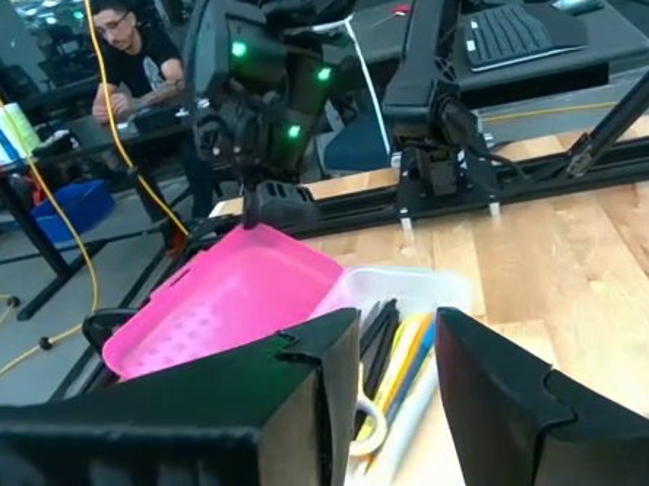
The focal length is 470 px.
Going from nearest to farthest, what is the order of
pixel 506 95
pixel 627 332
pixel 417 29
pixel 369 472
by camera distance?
1. pixel 369 472
2. pixel 627 332
3. pixel 417 29
4. pixel 506 95

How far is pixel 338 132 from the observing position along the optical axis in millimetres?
2055

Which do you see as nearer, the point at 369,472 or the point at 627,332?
the point at 369,472

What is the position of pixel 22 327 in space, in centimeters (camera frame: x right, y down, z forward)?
(-155.1, 43.8, 247.1)

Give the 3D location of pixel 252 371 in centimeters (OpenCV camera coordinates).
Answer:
(-1.0, 1.8, 6.6)

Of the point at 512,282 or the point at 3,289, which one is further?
the point at 3,289

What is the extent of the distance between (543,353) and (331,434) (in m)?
0.354

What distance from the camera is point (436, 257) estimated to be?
526mm

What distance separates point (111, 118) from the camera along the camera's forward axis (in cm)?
184.2

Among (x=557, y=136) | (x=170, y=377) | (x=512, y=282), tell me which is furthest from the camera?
(x=557, y=136)

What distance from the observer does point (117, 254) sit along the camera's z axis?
113.77 inches

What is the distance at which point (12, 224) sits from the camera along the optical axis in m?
3.690

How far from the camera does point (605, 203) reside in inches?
20.27

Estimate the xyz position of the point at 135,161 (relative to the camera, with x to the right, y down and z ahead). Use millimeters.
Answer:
(-748, -324, 1911)

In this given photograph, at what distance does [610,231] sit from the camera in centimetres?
47.3

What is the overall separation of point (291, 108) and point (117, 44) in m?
2.204

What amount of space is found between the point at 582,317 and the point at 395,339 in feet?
0.528

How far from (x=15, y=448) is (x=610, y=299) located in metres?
0.455

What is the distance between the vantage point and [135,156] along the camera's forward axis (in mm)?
1915

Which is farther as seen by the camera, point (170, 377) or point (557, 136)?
point (557, 136)

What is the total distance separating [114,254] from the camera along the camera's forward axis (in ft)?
9.529

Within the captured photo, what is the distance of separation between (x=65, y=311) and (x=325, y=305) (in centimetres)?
244.6

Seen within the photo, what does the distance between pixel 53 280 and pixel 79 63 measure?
1.646 meters
